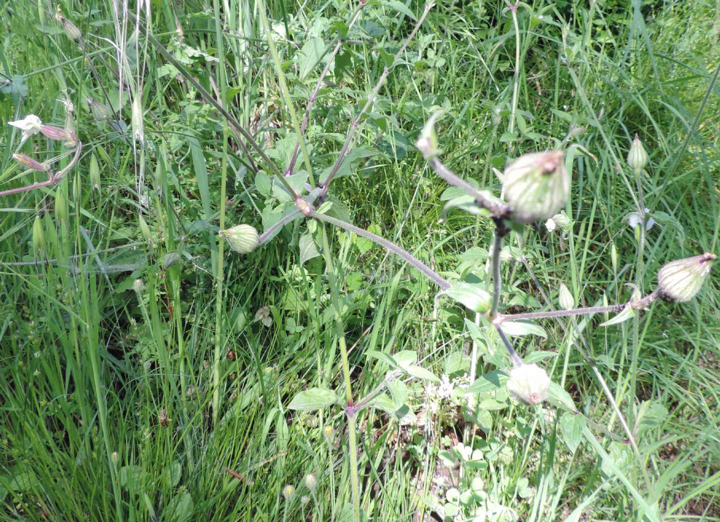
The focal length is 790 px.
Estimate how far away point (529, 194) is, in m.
0.190
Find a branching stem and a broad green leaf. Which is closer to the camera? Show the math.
Branching stem: at (387, 247), depth ≈ 27.2 cm
Broad green leaf: at (469, 295), depth ≈ 23.3 cm
Depths: 23.3 < 27.2
Answer: broad green leaf
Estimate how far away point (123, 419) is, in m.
0.327
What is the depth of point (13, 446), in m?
0.311
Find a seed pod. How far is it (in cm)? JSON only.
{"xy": [536, 186], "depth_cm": 18.9}
